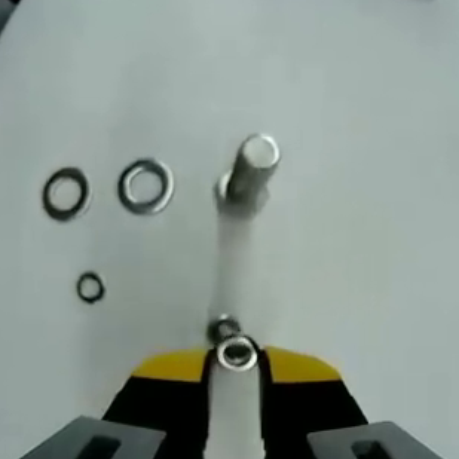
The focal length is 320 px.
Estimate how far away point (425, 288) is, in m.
0.194
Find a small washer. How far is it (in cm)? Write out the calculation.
Pixel: (156, 168)
Edges: (118, 187), (173, 187)
Apparent size = 173 - 118 = 55 px
Real size ~ 3.6 cm
Depth = focal length * real size / apparent size = 320 * 3.6 / 55 = 20.9 cm
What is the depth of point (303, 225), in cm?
19.7
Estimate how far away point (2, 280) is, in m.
0.171
